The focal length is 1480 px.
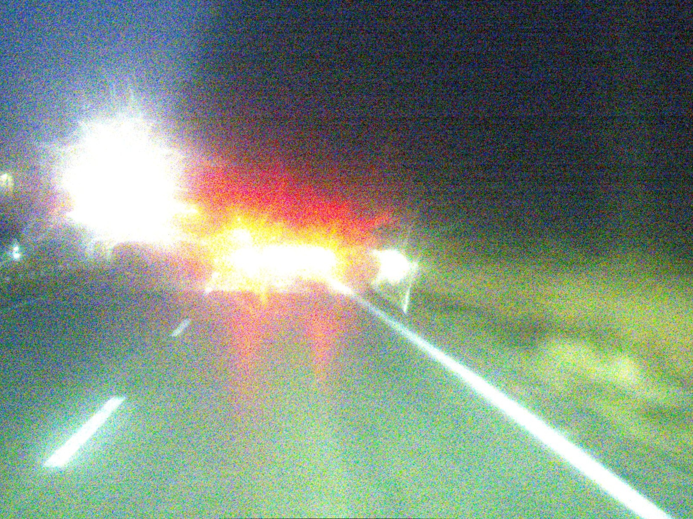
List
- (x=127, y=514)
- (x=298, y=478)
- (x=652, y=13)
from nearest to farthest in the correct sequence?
(x=127, y=514)
(x=298, y=478)
(x=652, y=13)

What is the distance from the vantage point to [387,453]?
33.5 feet

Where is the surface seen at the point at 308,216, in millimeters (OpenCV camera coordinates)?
(-764, -838, 29430)

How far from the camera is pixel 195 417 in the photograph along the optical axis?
12.2m

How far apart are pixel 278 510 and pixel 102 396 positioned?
5342mm

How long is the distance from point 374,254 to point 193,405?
16.5 metres

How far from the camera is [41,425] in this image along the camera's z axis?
461 inches

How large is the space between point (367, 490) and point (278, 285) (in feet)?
68.0

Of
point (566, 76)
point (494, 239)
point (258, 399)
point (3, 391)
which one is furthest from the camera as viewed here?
point (494, 239)

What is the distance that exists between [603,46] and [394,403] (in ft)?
47.5

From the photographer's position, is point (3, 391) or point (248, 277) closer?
point (3, 391)

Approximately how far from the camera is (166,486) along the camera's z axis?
905 cm

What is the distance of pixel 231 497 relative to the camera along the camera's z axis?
8.58 m

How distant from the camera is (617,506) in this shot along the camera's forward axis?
8708 millimetres

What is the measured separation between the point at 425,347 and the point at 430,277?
19.8 metres

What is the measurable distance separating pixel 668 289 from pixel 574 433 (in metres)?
8.87

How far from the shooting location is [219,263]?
2930 cm

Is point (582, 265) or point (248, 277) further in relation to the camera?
point (248, 277)

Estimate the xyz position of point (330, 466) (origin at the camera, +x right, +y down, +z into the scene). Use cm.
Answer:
(-10, 132, 949)

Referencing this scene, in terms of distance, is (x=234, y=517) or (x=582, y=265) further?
(x=582, y=265)

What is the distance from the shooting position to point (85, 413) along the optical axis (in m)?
12.1

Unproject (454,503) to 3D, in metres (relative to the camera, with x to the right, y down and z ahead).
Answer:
(0.61, 1.36, 8.33)

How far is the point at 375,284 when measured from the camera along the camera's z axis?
29452 mm
